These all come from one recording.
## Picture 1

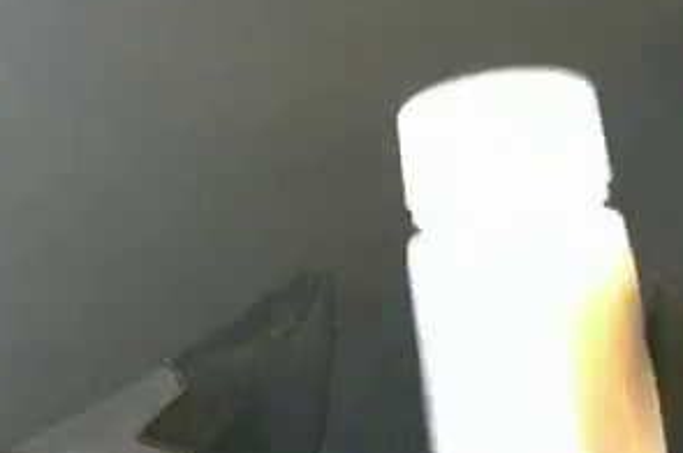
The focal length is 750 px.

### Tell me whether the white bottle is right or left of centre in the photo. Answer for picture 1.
right

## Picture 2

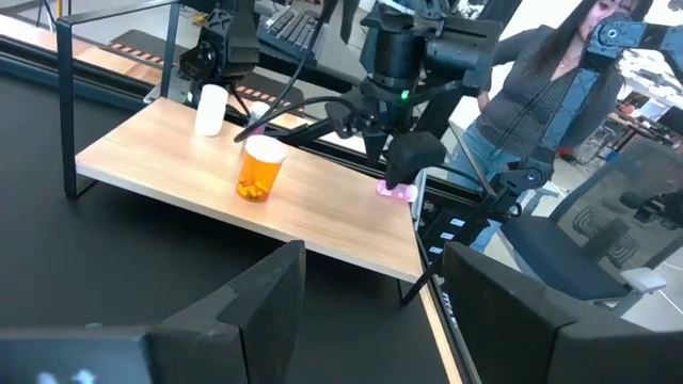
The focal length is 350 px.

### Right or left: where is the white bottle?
left

